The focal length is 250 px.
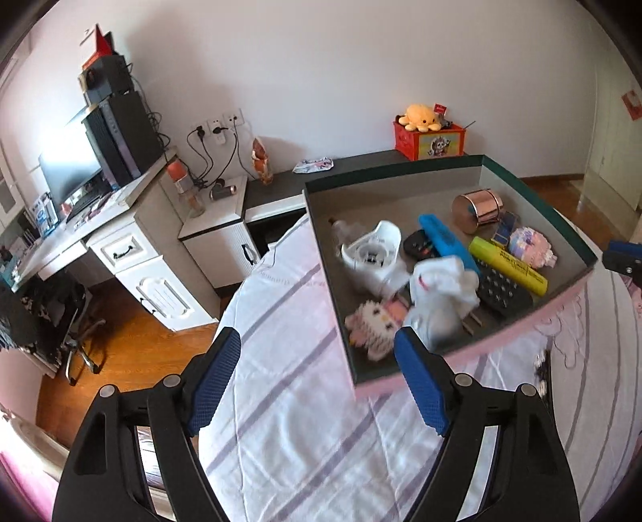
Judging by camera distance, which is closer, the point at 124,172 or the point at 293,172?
the point at 124,172

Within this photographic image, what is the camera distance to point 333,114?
3.371 feet

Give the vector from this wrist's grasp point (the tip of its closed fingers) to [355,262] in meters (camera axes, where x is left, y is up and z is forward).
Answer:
(-0.031, 0.036, 0.057)

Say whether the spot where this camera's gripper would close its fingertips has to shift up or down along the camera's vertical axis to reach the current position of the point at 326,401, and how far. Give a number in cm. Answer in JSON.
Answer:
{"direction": "down", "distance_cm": 6.9}

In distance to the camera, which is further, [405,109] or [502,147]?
[502,147]

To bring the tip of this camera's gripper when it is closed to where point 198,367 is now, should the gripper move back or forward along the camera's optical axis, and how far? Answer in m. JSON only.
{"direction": "back", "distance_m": 0.053}

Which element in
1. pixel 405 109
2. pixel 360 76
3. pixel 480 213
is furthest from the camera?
pixel 405 109

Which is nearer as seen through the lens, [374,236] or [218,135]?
[374,236]

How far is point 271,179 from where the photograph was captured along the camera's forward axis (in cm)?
112.8

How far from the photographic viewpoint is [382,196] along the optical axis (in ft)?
1.019

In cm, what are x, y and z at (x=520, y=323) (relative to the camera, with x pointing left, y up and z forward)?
(-15.0, -4.4, 13.0)

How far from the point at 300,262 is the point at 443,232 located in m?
0.156

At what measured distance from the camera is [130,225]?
65.4cm

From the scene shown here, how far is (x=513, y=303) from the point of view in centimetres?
16.3

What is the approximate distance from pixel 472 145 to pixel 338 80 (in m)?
0.945

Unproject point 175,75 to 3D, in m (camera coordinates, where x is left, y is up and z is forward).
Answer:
(0.631, 0.853, 0.736)

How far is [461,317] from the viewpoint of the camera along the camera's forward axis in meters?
0.152

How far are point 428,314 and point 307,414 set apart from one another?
113 mm

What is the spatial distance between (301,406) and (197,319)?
3.516ft

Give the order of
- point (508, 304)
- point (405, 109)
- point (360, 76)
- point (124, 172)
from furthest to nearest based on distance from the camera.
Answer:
point (405, 109), point (360, 76), point (124, 172), point (508, 304)

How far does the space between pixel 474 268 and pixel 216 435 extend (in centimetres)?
25.8

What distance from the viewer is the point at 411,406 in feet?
0.494

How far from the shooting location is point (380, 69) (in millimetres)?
879

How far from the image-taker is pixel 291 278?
0.847ft

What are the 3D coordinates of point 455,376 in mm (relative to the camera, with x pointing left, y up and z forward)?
(-49, -39, 70)

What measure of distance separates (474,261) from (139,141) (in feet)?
3.716

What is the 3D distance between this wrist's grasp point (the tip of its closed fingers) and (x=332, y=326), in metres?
0.085
